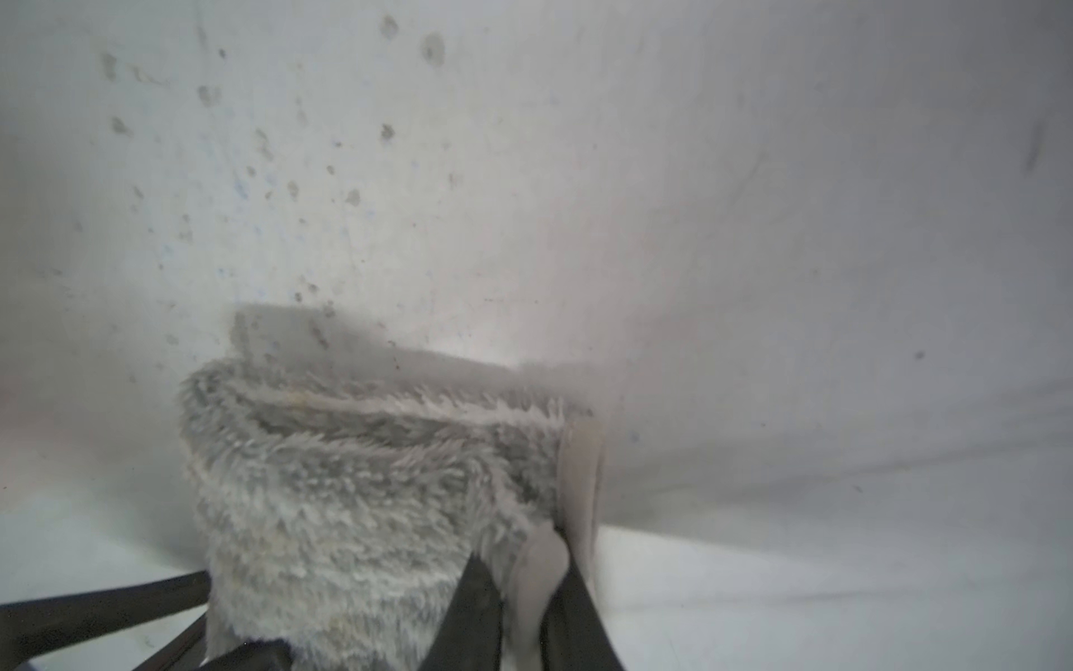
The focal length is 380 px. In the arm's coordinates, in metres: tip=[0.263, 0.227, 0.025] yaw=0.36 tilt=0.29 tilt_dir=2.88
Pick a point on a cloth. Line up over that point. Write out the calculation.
Cloth: at (359, 483)
Spot straight below the gripper: (534, 517)
Offset right in the picture: about -0.041 m
Offset up in the picture: about 0.016 m
Picture right, in the arm's axes = (cos(yaw), sin(yaw)) = (cos(0.36), sin(0.36)) = (0.936, 0.352)
Picture up, in the arm's axes = (-sin(yaw), cos(yaw)) = (-0.352, 0.936)
Move = offset right * picture right + offset up * picture up = -0.041 * (0.936, 0.352) + 0.016 * (-0.352, 0.936) = (-0.044, 0.001) m
Goal = tip + move = (0.263, 0.227) + (-0.044, 0.001) = (0.219, 0.228) m
Length of the move = sqrt((-0.044)^2 + 0.001^2) = 0.044 m
Lined up before the move (within 0.02 m)? 0.044 >= 0.02, so no
